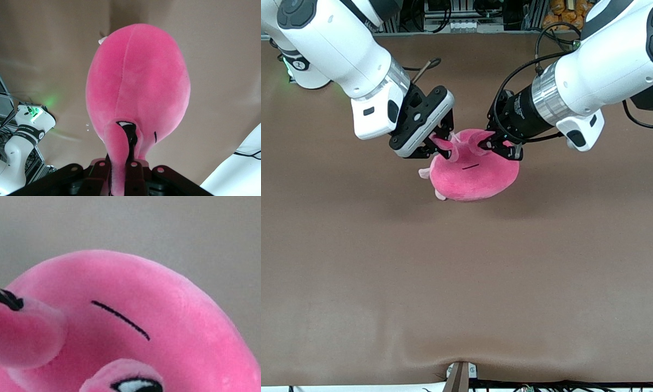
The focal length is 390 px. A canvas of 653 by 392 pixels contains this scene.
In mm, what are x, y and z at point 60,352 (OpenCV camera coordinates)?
(-32, 27, 181)

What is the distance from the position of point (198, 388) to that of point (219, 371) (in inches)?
0.49

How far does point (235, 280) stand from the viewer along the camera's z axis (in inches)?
22.71

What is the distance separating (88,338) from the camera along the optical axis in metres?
0.183

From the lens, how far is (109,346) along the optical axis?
0.594 ft

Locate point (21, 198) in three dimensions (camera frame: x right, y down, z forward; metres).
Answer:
(-0.213, -0.188, 0.768)

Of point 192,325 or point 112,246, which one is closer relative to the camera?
point 192,325

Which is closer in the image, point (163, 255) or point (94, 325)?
point (94, 325)

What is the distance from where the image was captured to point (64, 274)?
201 millimetres

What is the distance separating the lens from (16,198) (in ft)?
2.532

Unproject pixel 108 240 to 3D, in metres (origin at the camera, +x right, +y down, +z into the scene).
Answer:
(-0.038, -0.093, 0.672)

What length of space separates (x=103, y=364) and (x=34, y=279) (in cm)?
6.3

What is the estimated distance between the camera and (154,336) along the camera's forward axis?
18.0 cm

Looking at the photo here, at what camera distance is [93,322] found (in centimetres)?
18.6

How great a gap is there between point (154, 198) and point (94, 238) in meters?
0.124

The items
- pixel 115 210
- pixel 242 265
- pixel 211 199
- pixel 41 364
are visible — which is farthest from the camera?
pixel 115 210

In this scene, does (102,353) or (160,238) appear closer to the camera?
(102,353)

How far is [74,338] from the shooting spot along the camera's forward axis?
0.184 metres

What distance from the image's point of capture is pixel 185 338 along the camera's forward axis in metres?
0.179

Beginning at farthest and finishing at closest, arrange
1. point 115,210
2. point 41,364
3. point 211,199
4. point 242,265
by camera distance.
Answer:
point 115,210 > point 211,199 > point 242,265 > point 41,364

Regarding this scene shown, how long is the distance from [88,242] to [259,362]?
13.84 inches

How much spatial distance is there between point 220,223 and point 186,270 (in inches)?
3.70

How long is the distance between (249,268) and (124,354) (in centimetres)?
44.0
